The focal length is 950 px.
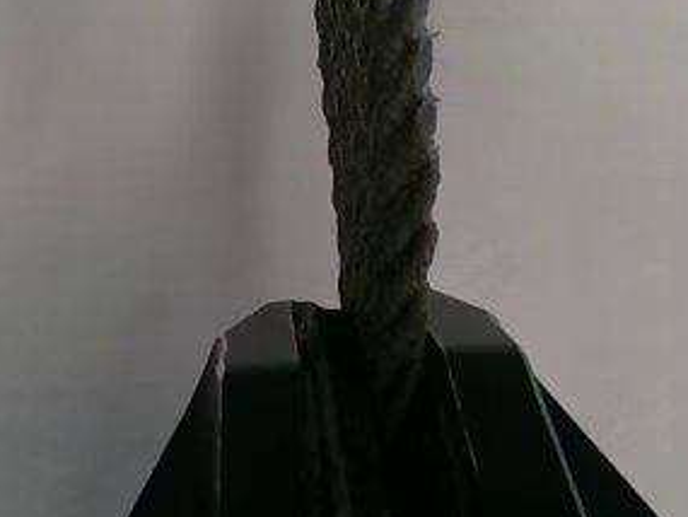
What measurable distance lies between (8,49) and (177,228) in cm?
4.9

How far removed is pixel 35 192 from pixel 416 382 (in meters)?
0.109

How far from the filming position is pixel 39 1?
17.3 centimetres

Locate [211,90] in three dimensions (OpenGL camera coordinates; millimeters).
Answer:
(-24, 30, -165)

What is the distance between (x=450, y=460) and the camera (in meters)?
0.064

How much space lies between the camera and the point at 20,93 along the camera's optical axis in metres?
0.168

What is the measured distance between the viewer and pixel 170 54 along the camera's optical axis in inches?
6.61

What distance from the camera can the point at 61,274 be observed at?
157mm

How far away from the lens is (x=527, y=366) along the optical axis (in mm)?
72

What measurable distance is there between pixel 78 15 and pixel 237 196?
0.048 m

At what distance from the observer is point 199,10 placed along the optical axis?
0.170 meters

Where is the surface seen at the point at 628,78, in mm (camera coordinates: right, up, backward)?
(48, 31, -163)

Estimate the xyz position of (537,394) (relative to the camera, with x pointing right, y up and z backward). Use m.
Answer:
(0.014, -0.010, -0.070)

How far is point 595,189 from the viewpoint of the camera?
0.157m

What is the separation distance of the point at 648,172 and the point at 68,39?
104mm

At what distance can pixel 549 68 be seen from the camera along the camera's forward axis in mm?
163
